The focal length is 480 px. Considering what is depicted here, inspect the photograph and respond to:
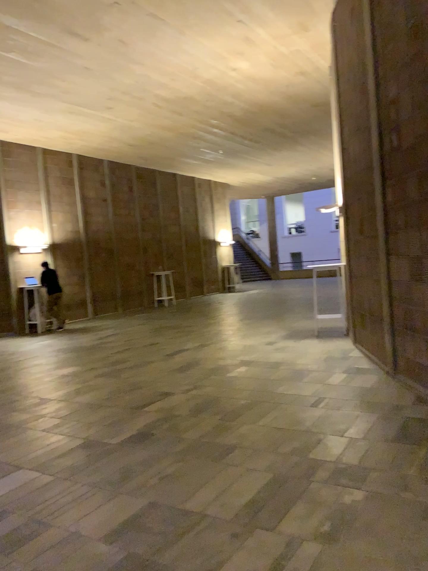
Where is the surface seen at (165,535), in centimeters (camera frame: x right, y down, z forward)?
(-25, 135, 251)

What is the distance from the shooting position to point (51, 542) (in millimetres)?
2533

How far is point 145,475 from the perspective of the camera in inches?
128

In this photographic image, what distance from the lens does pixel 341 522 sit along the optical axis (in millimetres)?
2494

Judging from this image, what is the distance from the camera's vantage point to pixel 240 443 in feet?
11.9

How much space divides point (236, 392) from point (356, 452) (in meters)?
1.84

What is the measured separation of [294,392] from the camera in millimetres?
4816

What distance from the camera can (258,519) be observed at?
101 inches

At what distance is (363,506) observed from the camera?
2.62m

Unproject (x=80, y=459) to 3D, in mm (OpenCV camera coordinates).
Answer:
(-1001, 1359, 3584)

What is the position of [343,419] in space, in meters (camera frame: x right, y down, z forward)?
(1.09, 1.17, 3.97)

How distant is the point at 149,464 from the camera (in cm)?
342

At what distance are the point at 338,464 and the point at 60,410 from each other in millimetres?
2902

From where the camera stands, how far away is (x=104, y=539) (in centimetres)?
252
